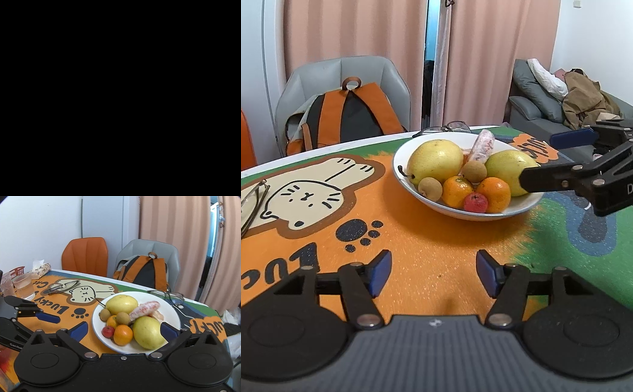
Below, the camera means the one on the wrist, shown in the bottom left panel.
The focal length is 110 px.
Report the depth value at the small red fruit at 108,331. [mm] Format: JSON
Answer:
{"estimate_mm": 214}
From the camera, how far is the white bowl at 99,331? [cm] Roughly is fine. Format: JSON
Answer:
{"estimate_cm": 22}
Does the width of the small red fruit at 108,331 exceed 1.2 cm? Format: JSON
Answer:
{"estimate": true}
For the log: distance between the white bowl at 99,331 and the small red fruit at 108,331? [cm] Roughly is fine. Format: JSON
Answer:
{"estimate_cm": 2}
